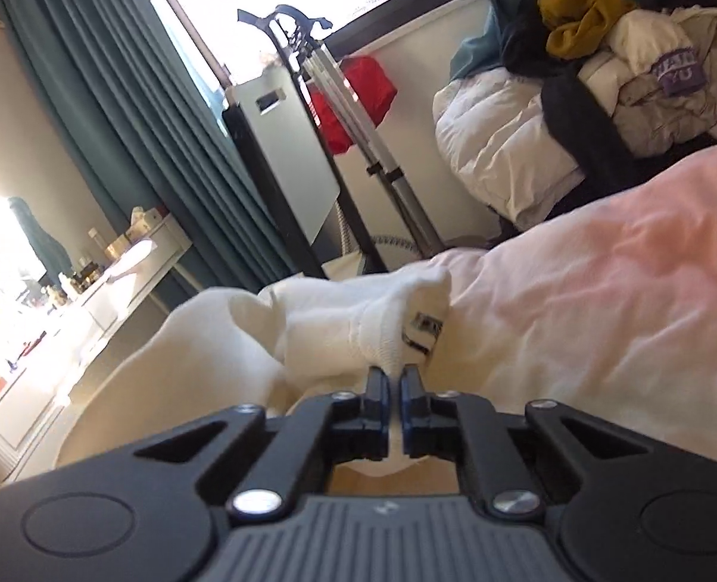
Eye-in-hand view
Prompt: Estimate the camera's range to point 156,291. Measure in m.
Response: Roughly 1.85 meters

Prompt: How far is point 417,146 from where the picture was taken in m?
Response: Roughly 1.36 meters

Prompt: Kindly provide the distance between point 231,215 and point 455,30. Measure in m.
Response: Roughly 1.04 meters

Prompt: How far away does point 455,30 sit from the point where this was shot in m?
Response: Roughly 1.14 meters

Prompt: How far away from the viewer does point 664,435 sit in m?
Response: Roughly 0.18 meters

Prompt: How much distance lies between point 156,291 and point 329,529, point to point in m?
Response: Roughly 2.01 meters

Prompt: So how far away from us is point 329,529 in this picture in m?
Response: Roughly 0.05 meters

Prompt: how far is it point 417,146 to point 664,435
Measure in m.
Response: Roughly 1.30 meters

